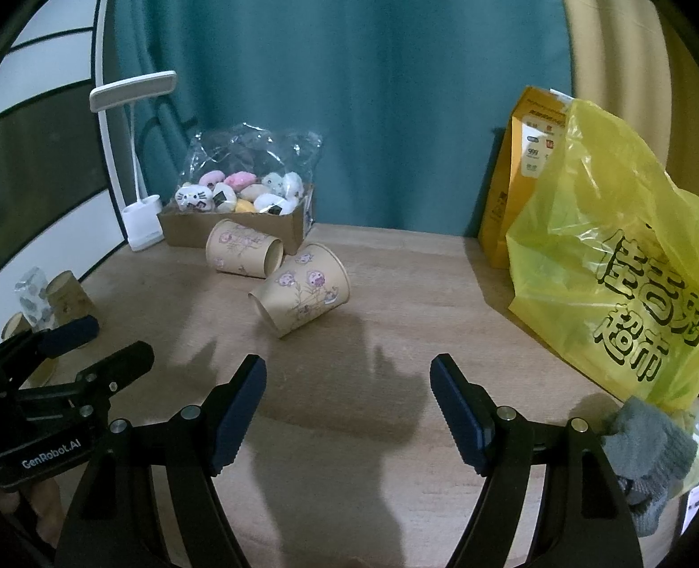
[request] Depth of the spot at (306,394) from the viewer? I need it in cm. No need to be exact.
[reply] 21 centimeters
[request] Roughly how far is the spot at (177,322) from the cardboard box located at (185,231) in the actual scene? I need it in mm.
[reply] 182 millimeters
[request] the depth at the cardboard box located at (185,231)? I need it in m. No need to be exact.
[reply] 0.38 meters
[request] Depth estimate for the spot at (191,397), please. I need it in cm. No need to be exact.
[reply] 20 centimeters
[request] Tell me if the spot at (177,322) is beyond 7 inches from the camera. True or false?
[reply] true
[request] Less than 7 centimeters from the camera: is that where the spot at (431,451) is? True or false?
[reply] false
